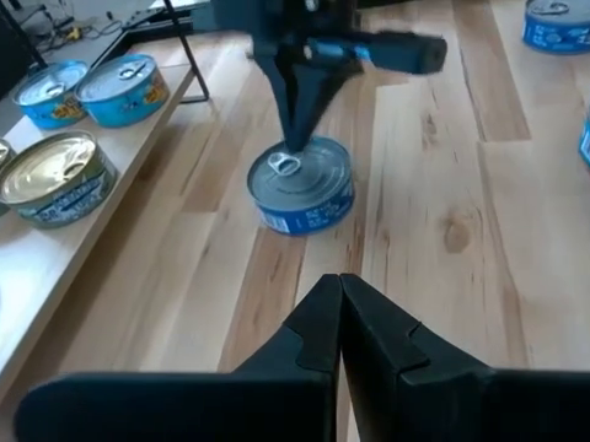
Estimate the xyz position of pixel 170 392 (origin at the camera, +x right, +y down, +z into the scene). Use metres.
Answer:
(-0.011, 0.015, 0.035)

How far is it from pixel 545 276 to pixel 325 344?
23.5 cm

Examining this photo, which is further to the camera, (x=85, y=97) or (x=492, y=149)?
(x=85, y=97)

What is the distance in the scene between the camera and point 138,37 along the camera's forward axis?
0.66 m

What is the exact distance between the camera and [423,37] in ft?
0.73

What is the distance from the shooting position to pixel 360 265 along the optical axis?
28.3 cm

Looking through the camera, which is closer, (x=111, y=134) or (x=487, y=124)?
(x=487, y=124)

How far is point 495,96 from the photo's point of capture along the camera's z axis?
1.207ft

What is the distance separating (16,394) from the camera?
280mm

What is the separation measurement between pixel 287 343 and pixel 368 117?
356 mm

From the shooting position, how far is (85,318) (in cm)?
31.1

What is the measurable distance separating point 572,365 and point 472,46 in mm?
355

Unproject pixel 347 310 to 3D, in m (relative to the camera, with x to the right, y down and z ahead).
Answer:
(0.011, 0.019, 0.084)

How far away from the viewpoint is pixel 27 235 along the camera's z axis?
324mm

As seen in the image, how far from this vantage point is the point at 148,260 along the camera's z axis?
13.19 inches

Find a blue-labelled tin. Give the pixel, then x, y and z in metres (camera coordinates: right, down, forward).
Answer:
(302, 184), at (0.006, -0.028, 0.305)

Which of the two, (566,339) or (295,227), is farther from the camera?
(295,227)

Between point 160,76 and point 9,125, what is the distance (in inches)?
116.13
